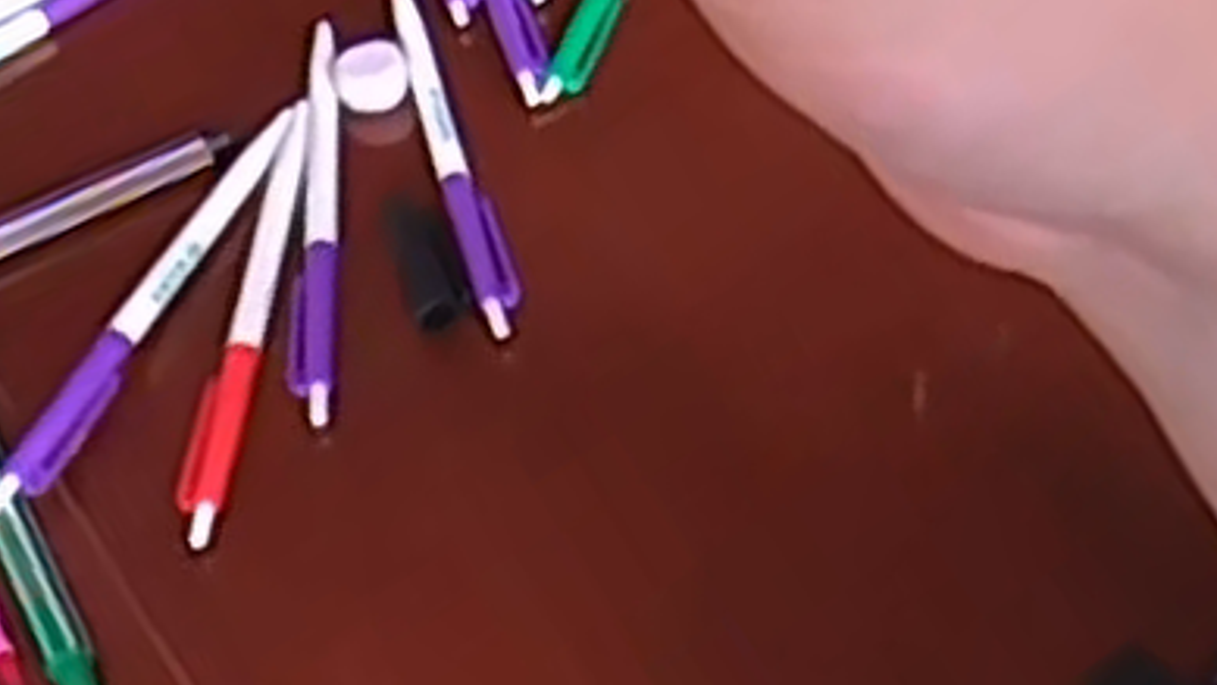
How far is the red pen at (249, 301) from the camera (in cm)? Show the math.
Edges: (303, 103), (193, 551)
True size across the line of sight ~ 11.3 cm
Size in the image = sqrt((303 - 193)**2 + (551 - 103)**2) = 461 px
Focal length ~ 1970 px
Depth = focal length * true size / size in the image = 1970 * 11.3 / 461 = 48.3 cm
